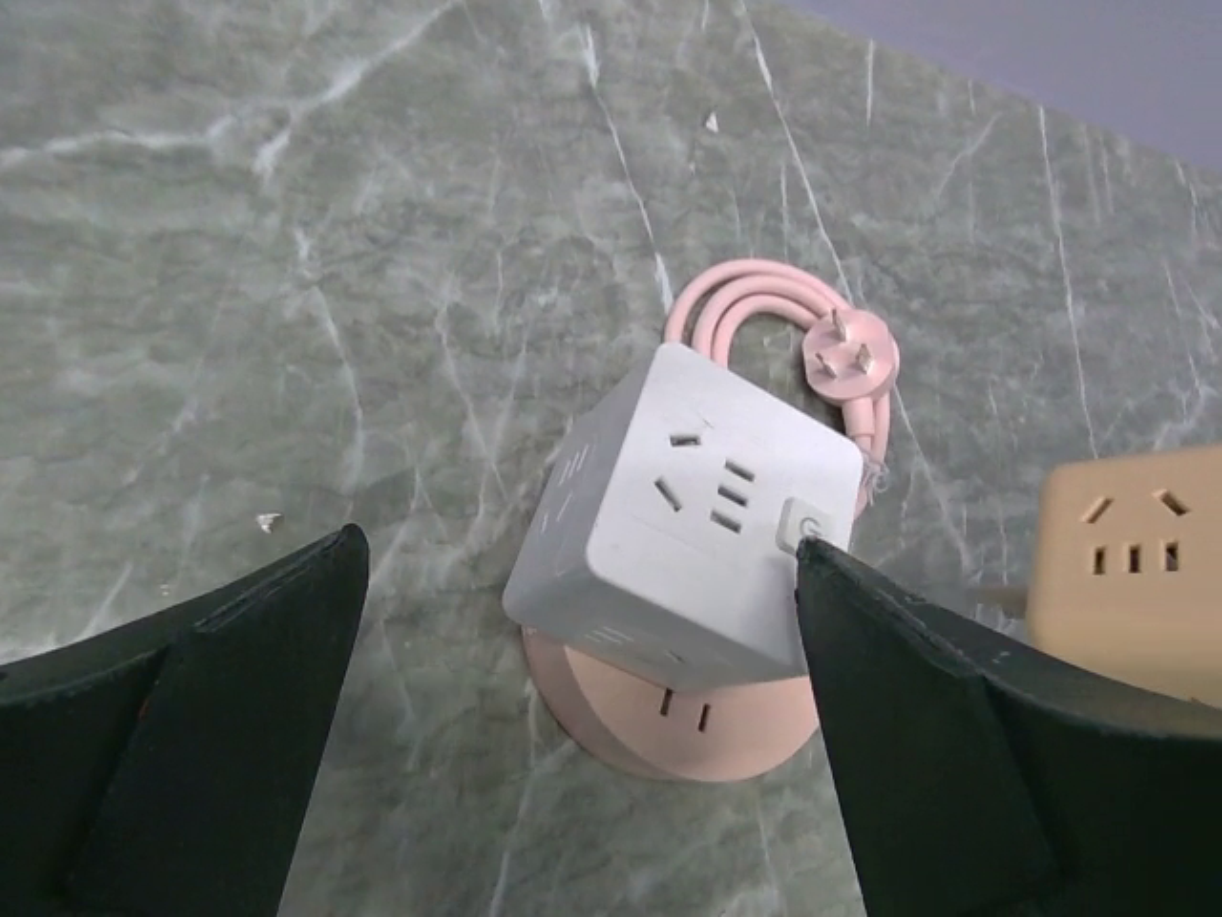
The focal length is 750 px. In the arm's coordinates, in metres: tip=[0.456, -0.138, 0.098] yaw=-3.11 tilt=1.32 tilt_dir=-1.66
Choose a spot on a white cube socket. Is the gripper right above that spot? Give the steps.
White cube socket: pixel (690, 486)
Going straight down, the gripper lands at: (578, 552)
Offset right in the picture ~ 0.022 m
Offset up in the picture ~ 0.016 m
Picture right, in the arm's axes = (cos(yaw), sin(yaw)) = (cos(-3.11), sin(-3.11)) = (-1.000, -0.032)
Picture up, in the arm's axes = (-sin(yaw), cos(yaw)) = (0.032, -1.000)
Move = offset right * picture right + offset up * picture up = 0.022 * (-1.000, -0.032) + 0.016 * (0.032, -1.000) = (-0.021, -0.017) m
Target = tip + move = (0.456, -0.138) + (-0.021, -0.017) = (0.435, -0.155) m
Length of the move = sqrt((-0.021)**2 + (-0.017)**2) = 0.027 m
Lined up (within 0.02 m)? 0.027 >= 0.02, so no
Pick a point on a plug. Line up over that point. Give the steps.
Plug: pixel (1127, 572)
Going straight down, the gripper lands at: (578, 552)
Offset right in the picture ~ 0.101 m
Offset up in the picture ~ -0.001 m
Picture right, in the arm's axes = (cos(yaw), sin(yaw)) = (cos(-3.11), sin(-3.11)) = (-1.000, -0.032)
Picture up, in the arm's axes = (-sin(yaw), cos(yaw)) = (0.032, -1.000)
Move = offset right * picture right + offset up * picture up = 0.101 * (-1.000, -0.032) + (-0.001) * (0.032, -1.000) = (-0.101, -0.002) m
Target = tip + move = (0.456, -0.138) + (-0.101, -0.002) = (0.355, -0.140) m
Length of the move = sqrt((-0.101)**2 + (-0.002)**2) = 0.101 m
Lined up before moving (within 0.02 m)? 0.101 >= 0.02, so no
